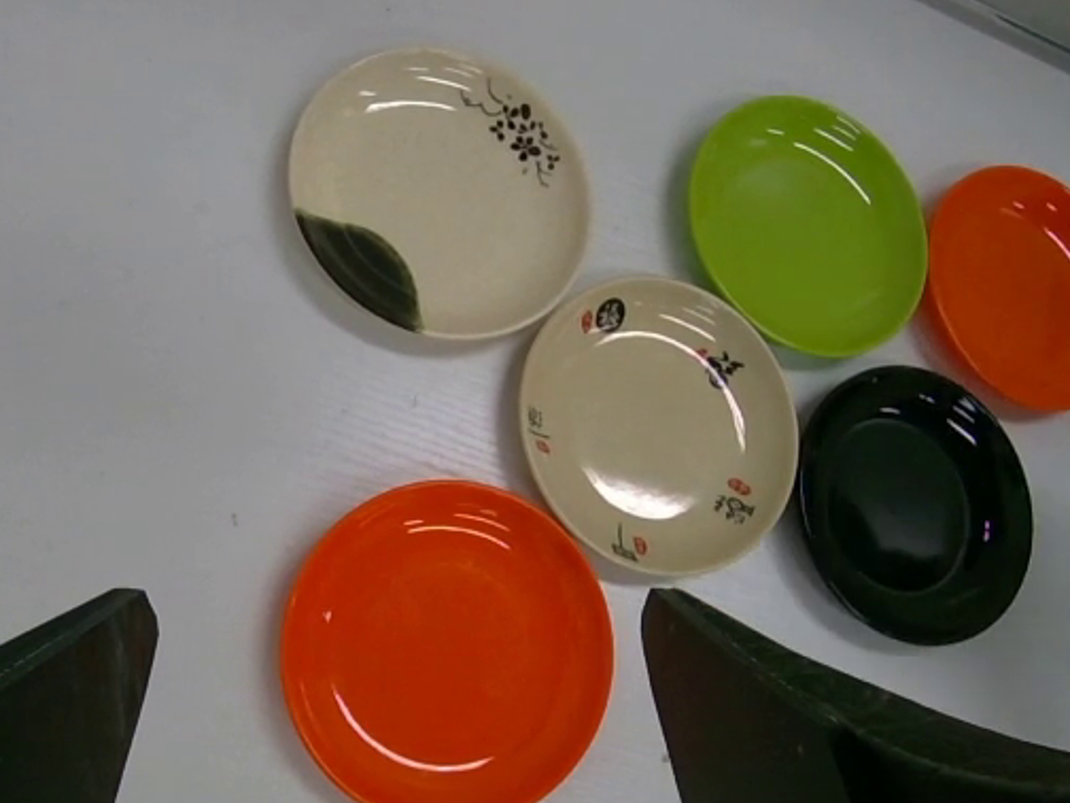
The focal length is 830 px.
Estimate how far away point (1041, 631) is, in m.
0.457
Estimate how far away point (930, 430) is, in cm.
45.6
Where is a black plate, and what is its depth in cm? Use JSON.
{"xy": [913, 491], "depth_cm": 44.8}
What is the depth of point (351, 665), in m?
0.359
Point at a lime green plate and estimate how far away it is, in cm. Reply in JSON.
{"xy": [805, 211], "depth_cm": 46.0}
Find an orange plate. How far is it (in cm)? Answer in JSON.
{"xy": [451, 640], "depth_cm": 37.2}
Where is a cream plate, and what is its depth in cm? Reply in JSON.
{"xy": [436, 175], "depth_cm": 41.2}
